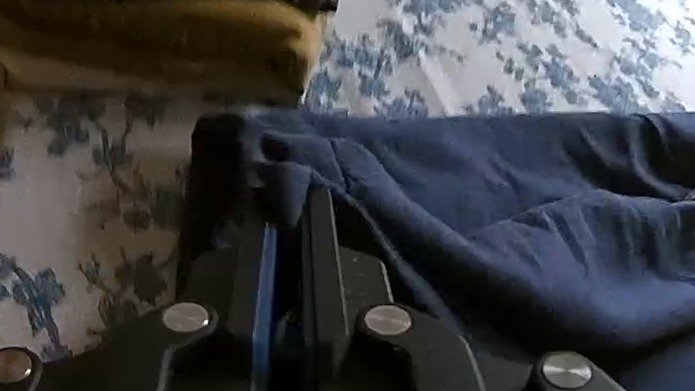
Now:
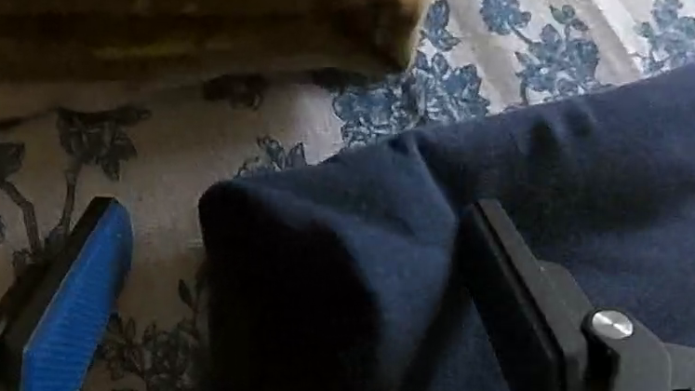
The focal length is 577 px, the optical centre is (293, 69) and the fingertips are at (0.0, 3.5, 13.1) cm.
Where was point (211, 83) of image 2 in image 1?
[207, 93]
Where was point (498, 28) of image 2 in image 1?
[367, 95]
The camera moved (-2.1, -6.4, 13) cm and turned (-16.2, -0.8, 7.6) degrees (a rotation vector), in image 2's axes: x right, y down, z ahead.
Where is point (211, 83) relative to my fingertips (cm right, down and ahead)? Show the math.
In image 1: (207, 93)
Lens distortion: small
With the camera's turn undone = (207, 93) rotated by (16.2, 0.8, -7.6) degrees = (206, -61)
Disparity in y = -61 − 83 = -144 px
Pixels from centre = -61 − 69 = -130 px
Depth = (focal length × move down − pixels from centre × move ahead) ÷ disparity = (577 × (-6.4) − (-130) × 13) ÷ (-144) = (-3692.8 − (-1690)) ÷ (-144) = -2002.8 ÷ (-144) = 13.9 cm
Right of the camera = (x − centre x) × depth ÷ focal length = (211 − 293) × 13.9 ÷ 577 = -2.0 cm
Down from the camera = (y − centre y) × depth ÷ focal length = (83 − 69) × 13.9 ÷ 577 = 0.3 cm
Offset = (right, down, depth) − fingertips = (-2.0, 0.3, 13.9) − (0.0, 3.5, 13.1) = (-2.0, -3.2, 0.8) cm
If I closed now, would that point be between the fingertips? no
